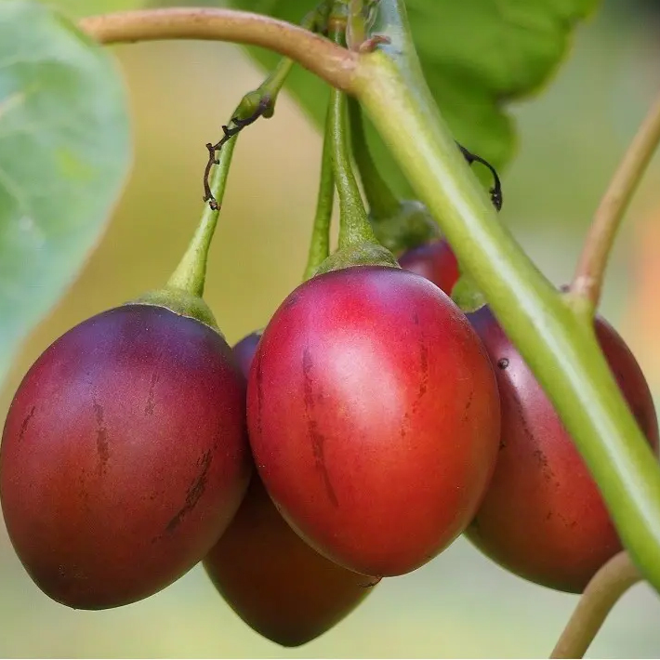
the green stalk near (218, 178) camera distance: 28.6 cm
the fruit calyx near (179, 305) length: 1.7 cm
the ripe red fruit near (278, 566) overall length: 6.0 cm
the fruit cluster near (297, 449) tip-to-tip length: 11.5 cm
